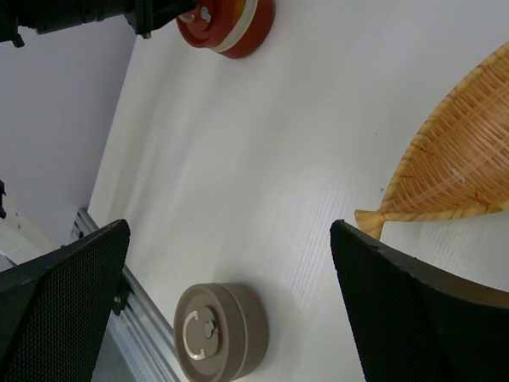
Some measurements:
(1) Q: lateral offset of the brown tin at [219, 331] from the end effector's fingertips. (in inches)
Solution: Something like 0.6in to the left.
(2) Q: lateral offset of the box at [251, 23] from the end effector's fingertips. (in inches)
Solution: Something like 1.1in to the right.
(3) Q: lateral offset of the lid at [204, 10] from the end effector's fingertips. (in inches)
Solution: Something like 1.5in to the left.
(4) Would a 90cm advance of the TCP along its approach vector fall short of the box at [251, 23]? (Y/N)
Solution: N
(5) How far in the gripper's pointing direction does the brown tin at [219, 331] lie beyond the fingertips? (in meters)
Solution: Close to 0.031m.
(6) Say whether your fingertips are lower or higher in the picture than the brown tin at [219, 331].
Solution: In the picture, the fingertips appear higher than the brown tin at [219, 331].
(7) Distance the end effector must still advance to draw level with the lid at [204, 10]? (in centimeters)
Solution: It's 38.5cm.
